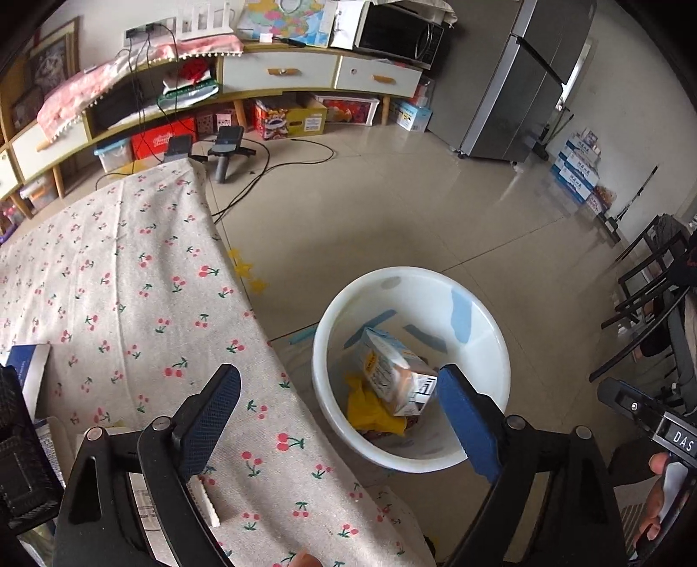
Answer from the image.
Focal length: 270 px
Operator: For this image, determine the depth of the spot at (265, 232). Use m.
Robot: 0.674m.
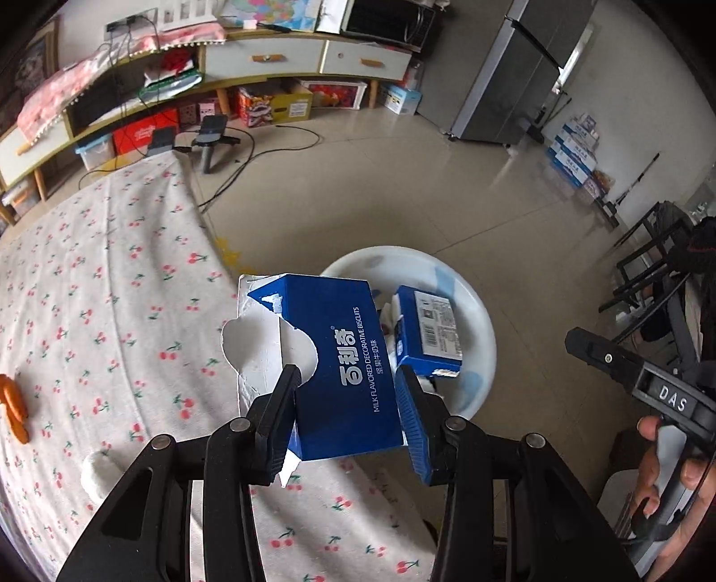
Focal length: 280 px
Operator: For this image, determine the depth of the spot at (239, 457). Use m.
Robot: 0.061m.
